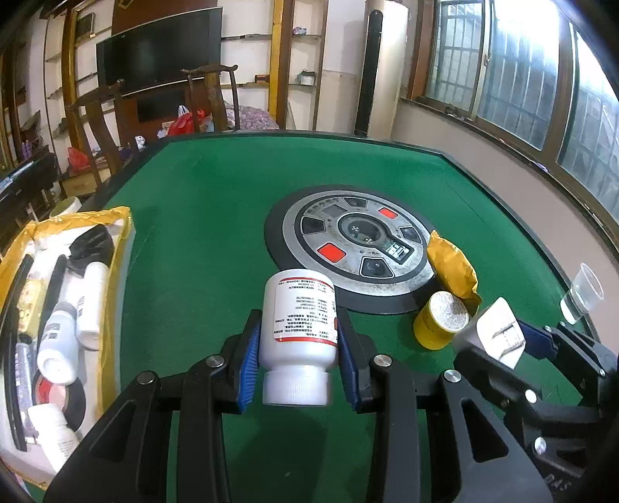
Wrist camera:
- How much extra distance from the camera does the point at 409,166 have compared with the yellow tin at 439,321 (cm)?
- About 30.9cm.
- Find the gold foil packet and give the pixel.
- 450,266
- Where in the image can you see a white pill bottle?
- 298,325
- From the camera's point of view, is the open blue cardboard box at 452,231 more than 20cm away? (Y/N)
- I don't see an open blue cardboard box.
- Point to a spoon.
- I can't spot any spoon.
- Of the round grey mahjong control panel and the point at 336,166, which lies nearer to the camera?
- The round grey mahjong control panel.
